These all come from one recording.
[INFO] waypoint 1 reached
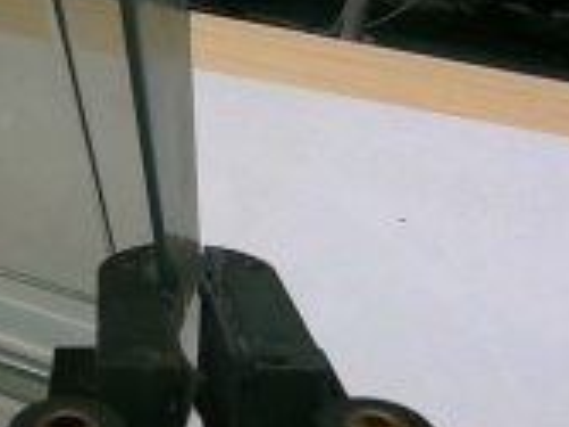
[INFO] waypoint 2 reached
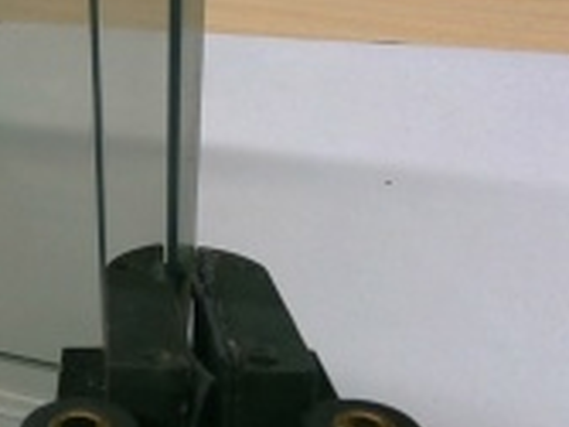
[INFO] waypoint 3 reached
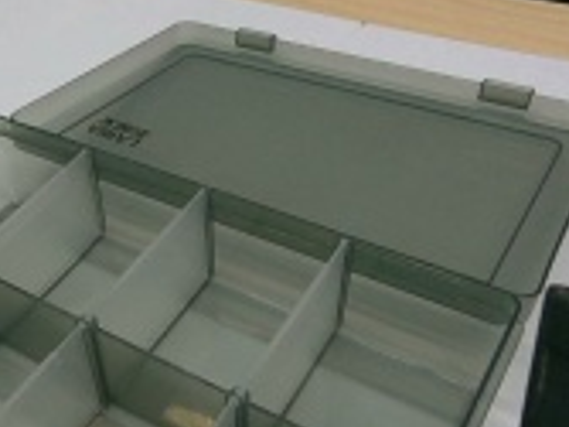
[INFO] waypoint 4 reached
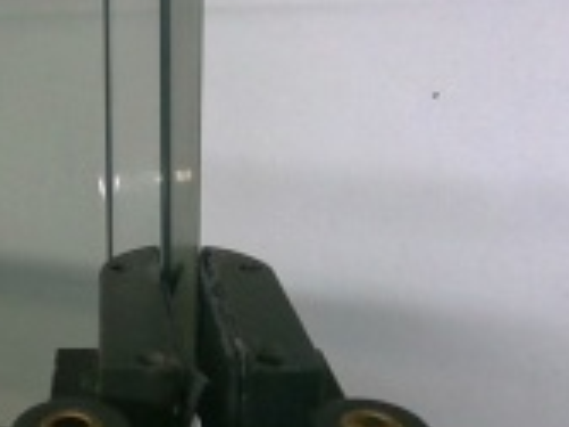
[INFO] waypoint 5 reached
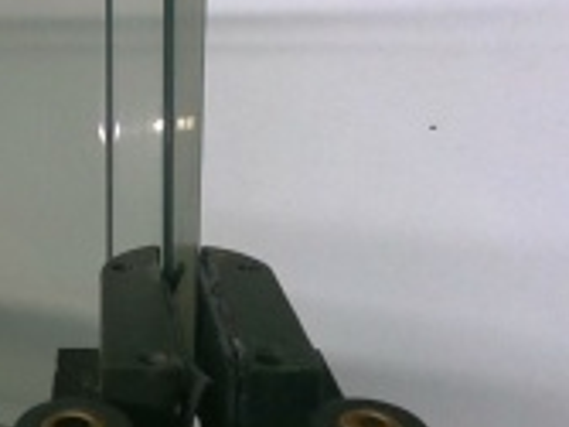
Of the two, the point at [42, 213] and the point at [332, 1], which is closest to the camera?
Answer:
the point at [42, 213]
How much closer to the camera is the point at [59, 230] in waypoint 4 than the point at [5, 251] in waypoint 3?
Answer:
0.052 metres
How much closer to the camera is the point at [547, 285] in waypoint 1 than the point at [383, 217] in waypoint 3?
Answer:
0.068 metres
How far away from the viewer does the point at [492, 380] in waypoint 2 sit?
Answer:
0.175 metres
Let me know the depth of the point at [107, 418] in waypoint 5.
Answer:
0.071 metres
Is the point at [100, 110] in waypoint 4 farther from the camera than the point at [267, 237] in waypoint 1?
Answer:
no
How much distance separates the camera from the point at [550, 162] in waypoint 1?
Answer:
0.269 metres
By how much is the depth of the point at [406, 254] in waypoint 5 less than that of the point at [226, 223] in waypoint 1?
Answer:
0.051 metres
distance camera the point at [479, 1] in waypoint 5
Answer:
0.214 metres
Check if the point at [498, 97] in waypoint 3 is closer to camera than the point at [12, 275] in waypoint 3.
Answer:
no
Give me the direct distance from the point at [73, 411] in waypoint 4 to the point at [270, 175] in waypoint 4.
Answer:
0.115 metres
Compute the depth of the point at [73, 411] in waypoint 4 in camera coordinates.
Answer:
0.072 metres
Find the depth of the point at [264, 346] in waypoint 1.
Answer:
0.081 metres
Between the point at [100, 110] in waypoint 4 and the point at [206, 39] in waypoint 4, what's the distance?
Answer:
0.040 metres
